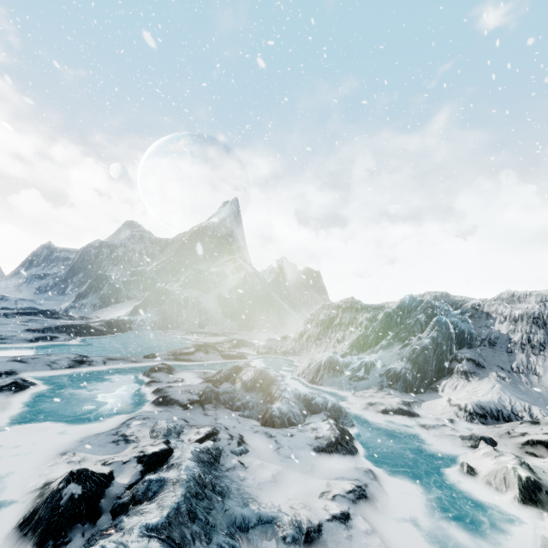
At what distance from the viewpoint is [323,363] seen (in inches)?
529

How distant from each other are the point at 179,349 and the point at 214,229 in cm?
5434

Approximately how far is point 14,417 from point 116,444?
376 cm

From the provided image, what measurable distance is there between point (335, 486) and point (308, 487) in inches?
18.9

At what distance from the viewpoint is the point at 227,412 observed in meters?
8.00

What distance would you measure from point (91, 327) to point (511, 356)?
97.6 feet

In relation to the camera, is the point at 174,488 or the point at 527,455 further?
the point at 527,455

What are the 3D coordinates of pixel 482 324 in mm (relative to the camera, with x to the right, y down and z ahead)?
(12187, 2928, 16016)

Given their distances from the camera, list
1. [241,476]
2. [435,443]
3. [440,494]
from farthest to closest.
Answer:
[435,443] → [440,494] → [241,476]

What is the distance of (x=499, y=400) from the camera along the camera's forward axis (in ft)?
33.4

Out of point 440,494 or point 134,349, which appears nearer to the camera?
point 440,494

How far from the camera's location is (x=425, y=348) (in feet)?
45.5

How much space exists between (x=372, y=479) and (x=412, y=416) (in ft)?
16.5

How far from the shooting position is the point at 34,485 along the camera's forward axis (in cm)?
442

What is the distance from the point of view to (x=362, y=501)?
4.68 metres

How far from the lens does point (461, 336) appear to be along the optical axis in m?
14.6

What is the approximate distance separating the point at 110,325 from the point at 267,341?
16482 millimetres

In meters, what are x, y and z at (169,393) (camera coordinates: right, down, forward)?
(-3.31, 3.80, 8.71)

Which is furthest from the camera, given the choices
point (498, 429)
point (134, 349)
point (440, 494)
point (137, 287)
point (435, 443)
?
point (137, 287)

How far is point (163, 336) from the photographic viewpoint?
2877cm

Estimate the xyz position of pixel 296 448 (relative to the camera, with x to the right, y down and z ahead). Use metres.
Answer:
(0.53, 4.03, 6.34)

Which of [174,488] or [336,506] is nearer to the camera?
[174,488]

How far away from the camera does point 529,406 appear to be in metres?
9.72
